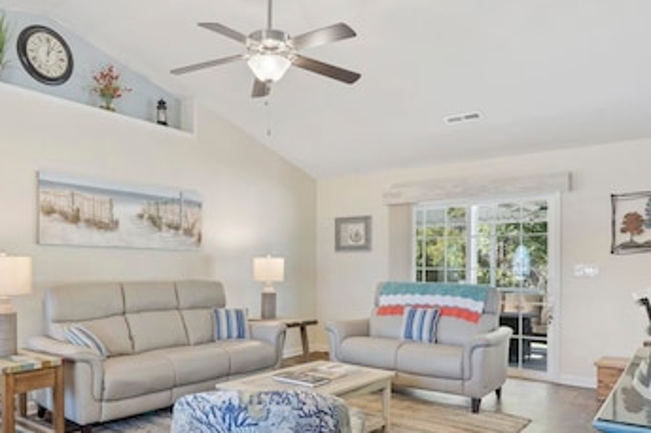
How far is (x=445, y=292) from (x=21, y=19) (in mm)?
4286

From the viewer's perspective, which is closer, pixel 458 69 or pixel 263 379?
pixel 263 379

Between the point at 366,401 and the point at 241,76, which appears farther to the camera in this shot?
the point at 241,76

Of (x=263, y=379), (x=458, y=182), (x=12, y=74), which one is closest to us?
(x=263, y=379)

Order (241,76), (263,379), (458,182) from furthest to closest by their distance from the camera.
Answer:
(458,182), (241,76), (263,379)

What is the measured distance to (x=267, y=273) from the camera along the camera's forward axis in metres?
5.52

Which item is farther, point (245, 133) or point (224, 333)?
point (245, 133)

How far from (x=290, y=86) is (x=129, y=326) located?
2.64m

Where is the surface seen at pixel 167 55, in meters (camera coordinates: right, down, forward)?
(-1.42, -1.40, 4.71)

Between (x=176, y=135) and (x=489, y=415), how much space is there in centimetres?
377

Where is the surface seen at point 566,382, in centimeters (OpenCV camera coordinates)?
(231, 164, 521)

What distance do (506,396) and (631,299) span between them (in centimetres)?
147

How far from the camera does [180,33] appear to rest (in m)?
4.36

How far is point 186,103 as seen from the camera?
17.9 feet

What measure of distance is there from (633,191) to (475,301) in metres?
1.78

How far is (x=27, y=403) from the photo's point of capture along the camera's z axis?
12.1 ft

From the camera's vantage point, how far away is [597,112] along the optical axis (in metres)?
4.76

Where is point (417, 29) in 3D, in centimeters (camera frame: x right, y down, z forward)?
(63, -132, 403)

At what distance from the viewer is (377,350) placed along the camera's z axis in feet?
15.0

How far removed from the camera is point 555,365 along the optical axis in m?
5.29

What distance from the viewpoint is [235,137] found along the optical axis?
19.3ft

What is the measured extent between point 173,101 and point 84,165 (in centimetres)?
135

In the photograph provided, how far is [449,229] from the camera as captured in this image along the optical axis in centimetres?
619
